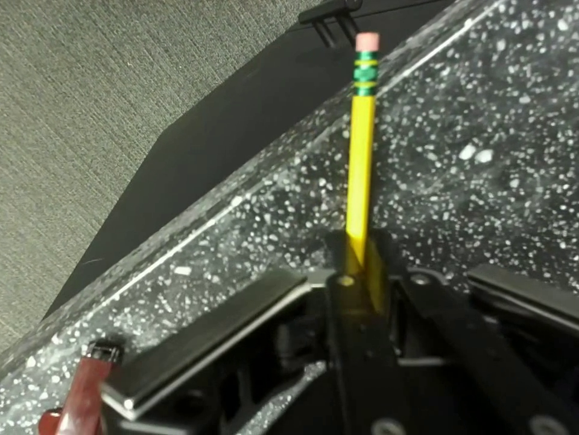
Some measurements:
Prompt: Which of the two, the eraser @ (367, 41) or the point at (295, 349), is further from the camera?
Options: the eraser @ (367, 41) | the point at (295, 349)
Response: the eraser @ (367, 41)

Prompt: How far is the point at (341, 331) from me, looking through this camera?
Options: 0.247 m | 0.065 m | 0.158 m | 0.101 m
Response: 0.101 m

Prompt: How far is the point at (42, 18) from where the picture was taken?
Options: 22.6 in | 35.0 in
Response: 35.0 in

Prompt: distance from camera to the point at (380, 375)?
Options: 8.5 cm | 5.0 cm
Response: 8.5 cm

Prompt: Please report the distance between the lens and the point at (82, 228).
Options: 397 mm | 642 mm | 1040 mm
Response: 1040 mm

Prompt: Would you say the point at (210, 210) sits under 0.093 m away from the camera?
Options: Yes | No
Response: No

